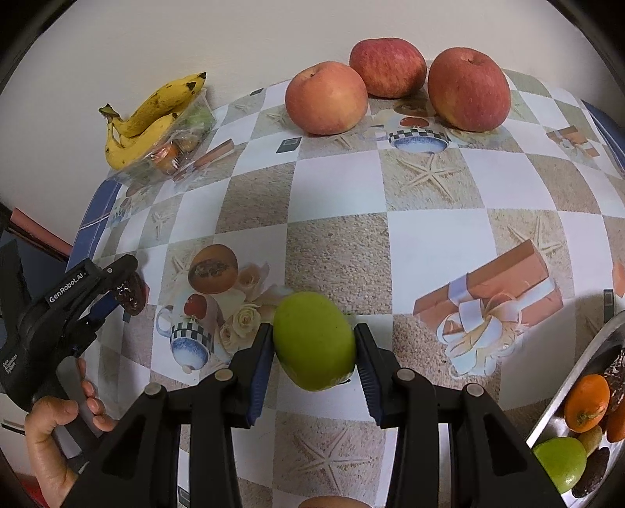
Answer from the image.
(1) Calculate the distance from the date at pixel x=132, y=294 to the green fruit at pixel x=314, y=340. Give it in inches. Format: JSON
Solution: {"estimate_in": 7.6}
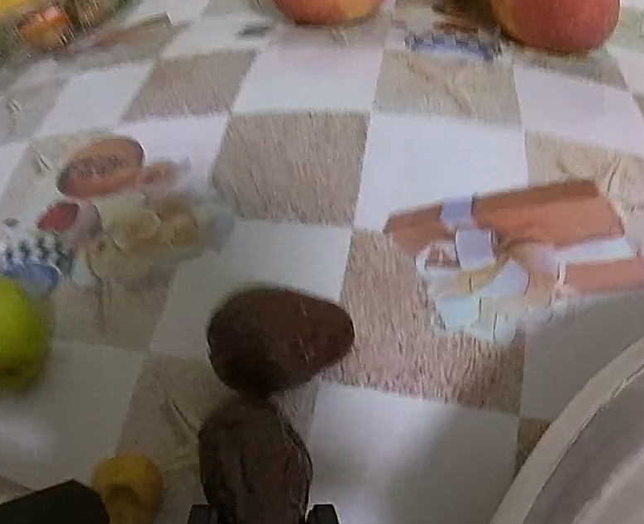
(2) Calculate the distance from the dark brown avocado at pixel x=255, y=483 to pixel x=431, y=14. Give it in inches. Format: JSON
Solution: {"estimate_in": 11.4}
